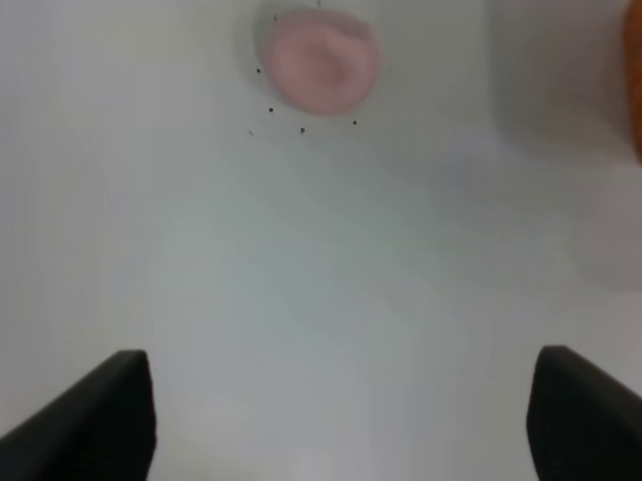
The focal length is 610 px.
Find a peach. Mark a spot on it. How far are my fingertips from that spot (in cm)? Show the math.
Where the fingertips would meet: at (343, 392), depth ≈ 12.4 cm
Peach: at (320, 59), depth ≈ 40.4 cm
Forward = object depth − fingertip depth = 40.4 − 12.4 = 28.0 cm
Right of the fingertips ≈ -0.7 cm
Down from the fingertips ≈ -15.2 cm
Total distance = √(forward² + right² + down²) = √(28.0² + (-0.7)² + (-15.2)²) = 31.9 cm
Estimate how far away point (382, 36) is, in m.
0.412
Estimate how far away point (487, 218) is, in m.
0.406
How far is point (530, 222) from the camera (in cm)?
40.8
